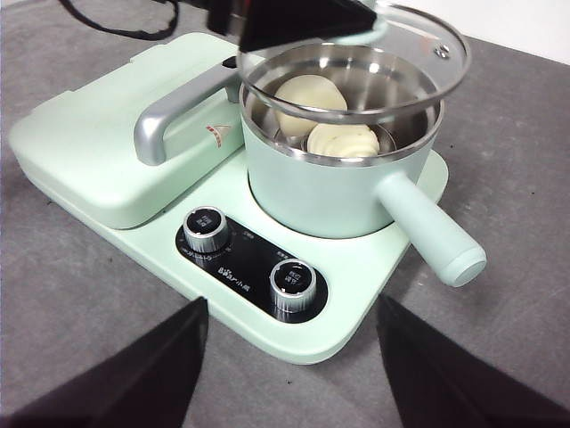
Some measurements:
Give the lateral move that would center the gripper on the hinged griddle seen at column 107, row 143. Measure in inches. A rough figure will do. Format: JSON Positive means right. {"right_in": -6}
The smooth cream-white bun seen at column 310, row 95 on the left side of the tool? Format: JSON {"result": false}
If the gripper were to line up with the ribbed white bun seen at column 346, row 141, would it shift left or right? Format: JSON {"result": "right"}
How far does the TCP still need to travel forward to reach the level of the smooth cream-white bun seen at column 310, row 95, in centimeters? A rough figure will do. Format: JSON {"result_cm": 24}
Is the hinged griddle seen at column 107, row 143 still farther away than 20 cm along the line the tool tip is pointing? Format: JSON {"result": true}
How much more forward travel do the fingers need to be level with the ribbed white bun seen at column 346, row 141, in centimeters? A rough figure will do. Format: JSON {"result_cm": 20}
